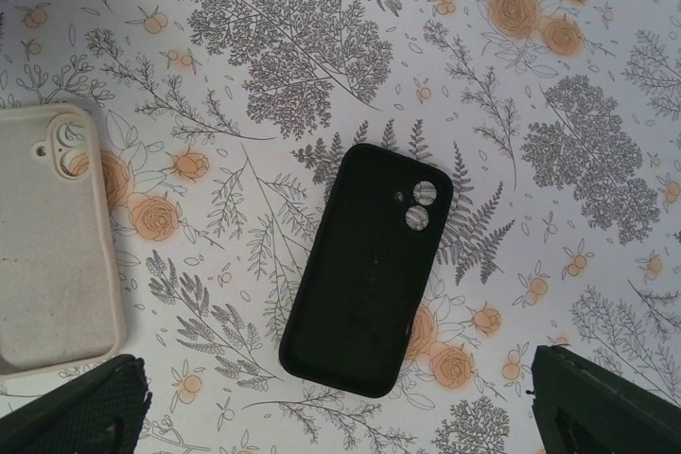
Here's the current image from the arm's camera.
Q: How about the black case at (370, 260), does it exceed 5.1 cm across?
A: Yes
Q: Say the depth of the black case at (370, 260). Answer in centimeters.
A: Approx. 26.3 cm
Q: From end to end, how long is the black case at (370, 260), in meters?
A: Approx. 0.154 m
